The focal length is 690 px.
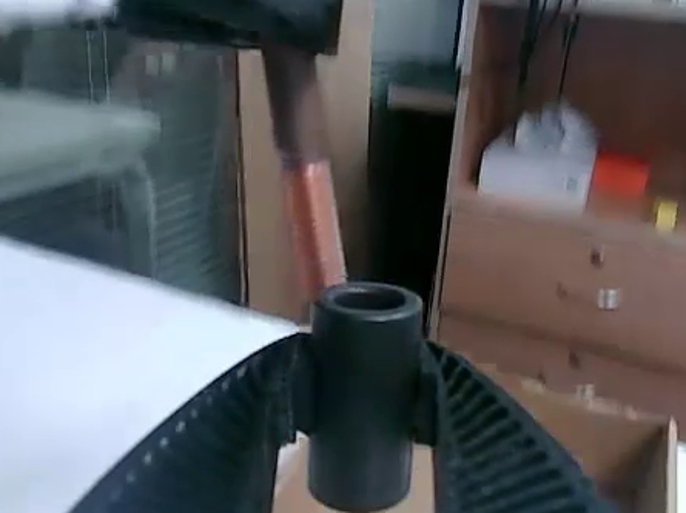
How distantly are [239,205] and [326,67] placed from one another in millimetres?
394

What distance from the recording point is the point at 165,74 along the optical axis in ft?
3.884

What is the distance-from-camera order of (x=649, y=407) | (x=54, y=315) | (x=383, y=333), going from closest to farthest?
(x=383, y=333), (x=54, y=315), (x=649, y=407)

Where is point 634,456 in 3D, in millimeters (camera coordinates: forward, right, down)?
(351, 150, 103)

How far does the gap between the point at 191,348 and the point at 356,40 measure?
1.308 metres

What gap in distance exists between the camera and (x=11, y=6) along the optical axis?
121 millimetres

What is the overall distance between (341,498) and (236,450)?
0.038 metres

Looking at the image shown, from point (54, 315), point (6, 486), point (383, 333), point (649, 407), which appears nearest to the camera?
point (383, 333)

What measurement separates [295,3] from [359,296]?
0.062 meters

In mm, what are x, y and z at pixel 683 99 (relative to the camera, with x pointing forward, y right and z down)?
(1572, 791, -366)

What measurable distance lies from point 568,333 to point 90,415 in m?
1.299

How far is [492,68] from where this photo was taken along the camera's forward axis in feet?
4.910

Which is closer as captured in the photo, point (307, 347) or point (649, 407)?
point (307, 347)

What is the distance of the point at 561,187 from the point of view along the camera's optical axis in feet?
4.995

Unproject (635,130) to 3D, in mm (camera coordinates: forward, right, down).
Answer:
(1636, 706, -305)

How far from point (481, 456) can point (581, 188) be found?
4.956 feet

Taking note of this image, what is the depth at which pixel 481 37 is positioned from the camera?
1.407 m

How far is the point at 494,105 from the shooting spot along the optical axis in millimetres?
1556

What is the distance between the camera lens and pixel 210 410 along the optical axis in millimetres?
109

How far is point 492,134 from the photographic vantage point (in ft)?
5.211

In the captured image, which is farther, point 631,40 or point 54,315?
point 631,40

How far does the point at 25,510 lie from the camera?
0.318 metres

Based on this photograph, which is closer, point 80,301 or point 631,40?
point 80,301
